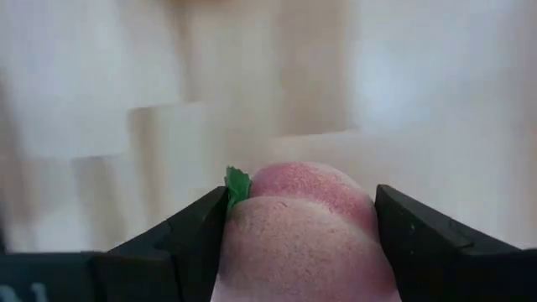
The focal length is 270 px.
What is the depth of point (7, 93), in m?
0.181
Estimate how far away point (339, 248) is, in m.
0.082
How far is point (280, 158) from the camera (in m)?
0.170
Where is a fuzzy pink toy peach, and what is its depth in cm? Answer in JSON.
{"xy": [306, 222], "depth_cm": 8.5}
